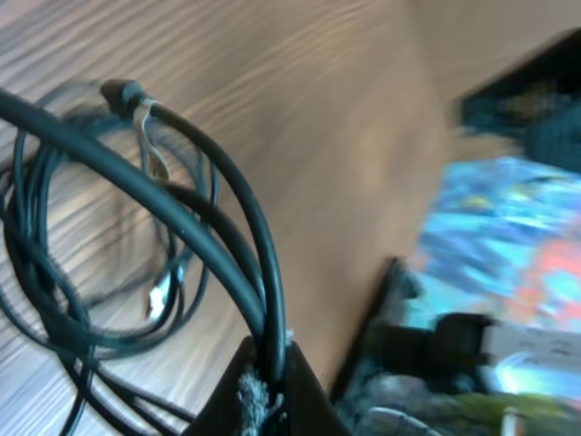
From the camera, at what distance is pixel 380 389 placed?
19.92 inches

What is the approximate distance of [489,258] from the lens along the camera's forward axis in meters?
1.10

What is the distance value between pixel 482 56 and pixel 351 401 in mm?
685

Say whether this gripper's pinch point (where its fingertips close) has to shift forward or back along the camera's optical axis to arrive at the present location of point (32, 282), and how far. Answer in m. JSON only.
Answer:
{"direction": "forward", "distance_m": 0.129}

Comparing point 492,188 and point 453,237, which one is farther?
point 453,237

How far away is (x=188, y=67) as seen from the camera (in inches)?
13.53

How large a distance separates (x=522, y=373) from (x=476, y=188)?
677 mm

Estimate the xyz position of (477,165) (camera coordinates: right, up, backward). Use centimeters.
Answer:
(44.0, 12.4, -94.1)

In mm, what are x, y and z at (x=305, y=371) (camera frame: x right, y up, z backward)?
(3, -29, -74)

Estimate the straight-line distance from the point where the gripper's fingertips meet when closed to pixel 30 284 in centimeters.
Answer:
19.6

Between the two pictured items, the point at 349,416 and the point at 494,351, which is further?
the point at 349,416

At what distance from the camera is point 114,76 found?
0.949 ft

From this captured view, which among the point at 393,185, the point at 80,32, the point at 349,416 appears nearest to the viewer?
the point at 80,32

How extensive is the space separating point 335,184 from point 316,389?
1.532 ft

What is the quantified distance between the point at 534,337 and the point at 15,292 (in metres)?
0.46

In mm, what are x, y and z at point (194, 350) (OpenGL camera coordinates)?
(-83, -114, -335)

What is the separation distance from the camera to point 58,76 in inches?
10.14

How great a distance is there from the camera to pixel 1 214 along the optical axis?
0.22m

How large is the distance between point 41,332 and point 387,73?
622mm

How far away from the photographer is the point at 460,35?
773mm

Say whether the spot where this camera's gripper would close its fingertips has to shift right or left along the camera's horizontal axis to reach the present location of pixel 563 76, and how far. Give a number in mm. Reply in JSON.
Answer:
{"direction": "right", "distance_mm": 148}

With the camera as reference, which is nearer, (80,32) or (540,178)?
(80,32)

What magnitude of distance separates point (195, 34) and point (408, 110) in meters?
0.49

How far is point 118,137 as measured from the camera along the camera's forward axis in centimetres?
28.8

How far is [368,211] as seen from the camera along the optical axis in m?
0.59

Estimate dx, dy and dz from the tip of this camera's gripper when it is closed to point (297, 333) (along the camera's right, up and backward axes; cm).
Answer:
(1.2, -9.8, -35.3)

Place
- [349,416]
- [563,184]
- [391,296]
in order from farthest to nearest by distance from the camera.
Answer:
1. [563,184]
2. [391,296]
3. [349,416]
